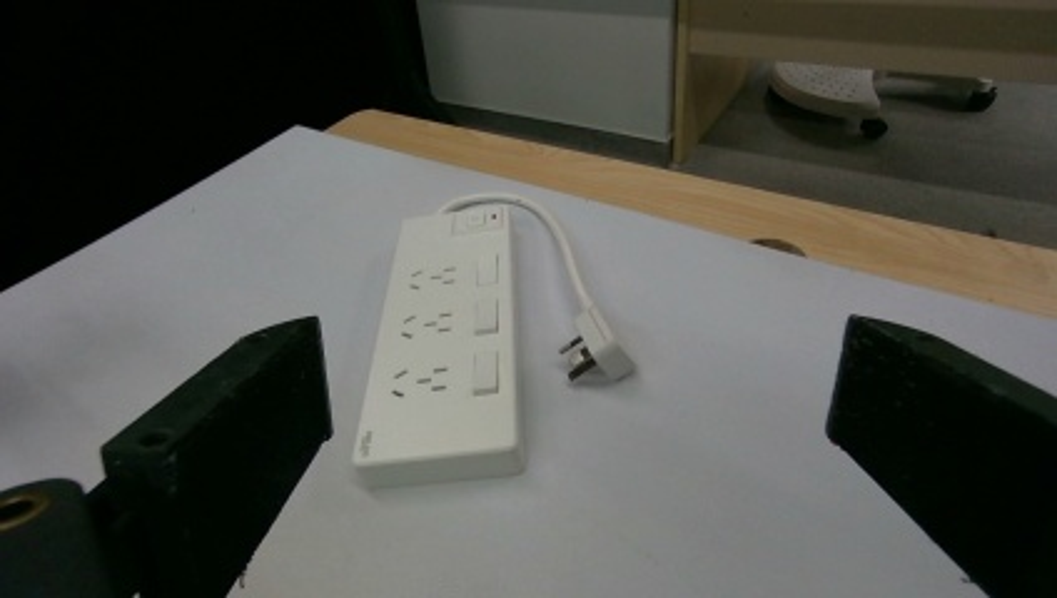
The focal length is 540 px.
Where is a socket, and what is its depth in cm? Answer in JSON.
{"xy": [437, 434], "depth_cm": 27.7}
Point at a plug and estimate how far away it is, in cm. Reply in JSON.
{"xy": [597, 355], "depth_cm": 29.4}
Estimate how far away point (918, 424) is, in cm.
7.8
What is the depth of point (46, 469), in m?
0.329
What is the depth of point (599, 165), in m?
0.530
